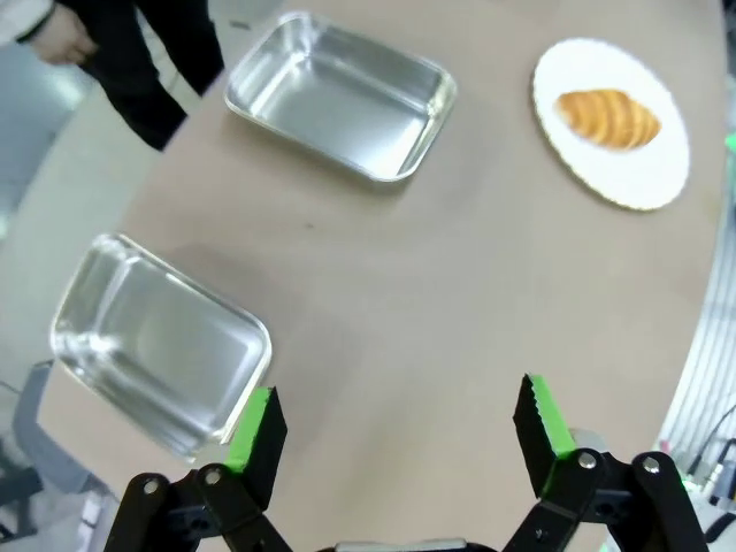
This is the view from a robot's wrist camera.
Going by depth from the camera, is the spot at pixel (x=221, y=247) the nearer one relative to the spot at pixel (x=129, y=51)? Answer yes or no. yes
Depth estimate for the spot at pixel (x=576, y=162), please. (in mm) 377 millimeters
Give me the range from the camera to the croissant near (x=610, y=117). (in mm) 360 millimeters
